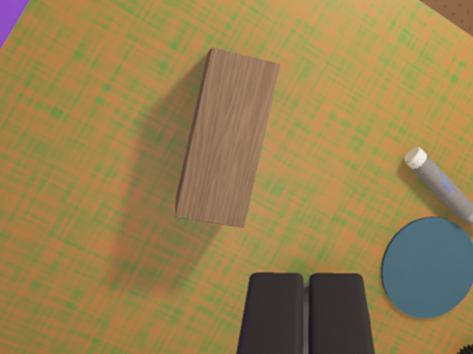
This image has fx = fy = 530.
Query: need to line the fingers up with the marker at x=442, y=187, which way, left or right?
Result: It's right for the marker at x=442, y=187.
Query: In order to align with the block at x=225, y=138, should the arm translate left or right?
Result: Confirmed: left.
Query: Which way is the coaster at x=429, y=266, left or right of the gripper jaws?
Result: Should be right.
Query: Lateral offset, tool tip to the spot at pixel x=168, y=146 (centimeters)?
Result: 11.0 cm to the left, more or less.
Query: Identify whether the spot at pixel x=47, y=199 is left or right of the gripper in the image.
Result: Going by the photo, left.
